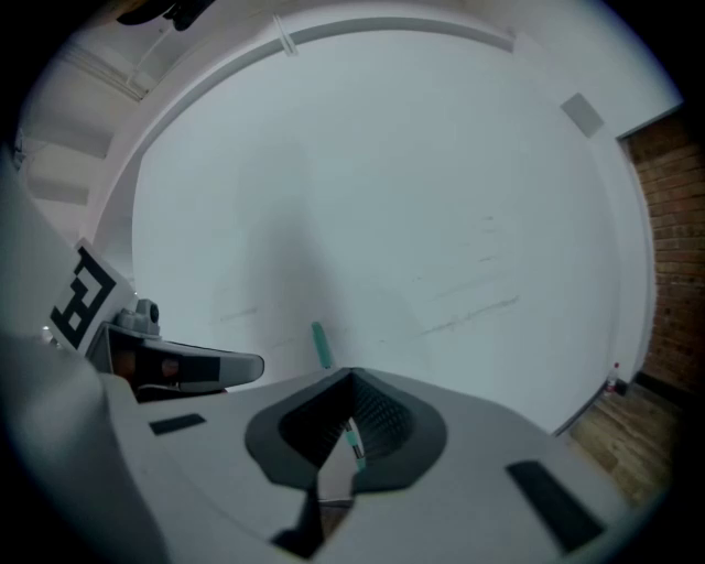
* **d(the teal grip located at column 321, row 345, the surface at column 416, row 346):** 214 millimetres
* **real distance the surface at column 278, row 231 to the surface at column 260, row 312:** 198 millimetres
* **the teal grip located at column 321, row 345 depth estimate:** 360 millimetres
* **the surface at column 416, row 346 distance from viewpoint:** 340 millimetres
